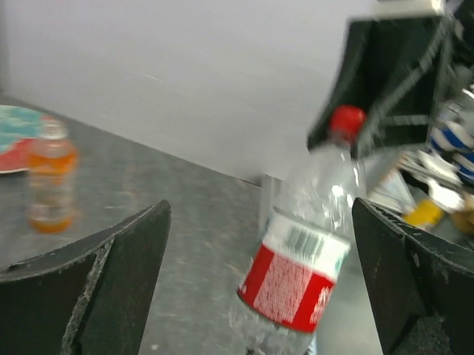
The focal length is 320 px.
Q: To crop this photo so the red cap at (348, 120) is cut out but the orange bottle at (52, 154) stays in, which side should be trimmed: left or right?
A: right
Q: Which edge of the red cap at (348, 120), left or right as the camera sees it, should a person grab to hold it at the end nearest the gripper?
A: left
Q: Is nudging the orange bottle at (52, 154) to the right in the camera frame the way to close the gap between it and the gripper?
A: yes
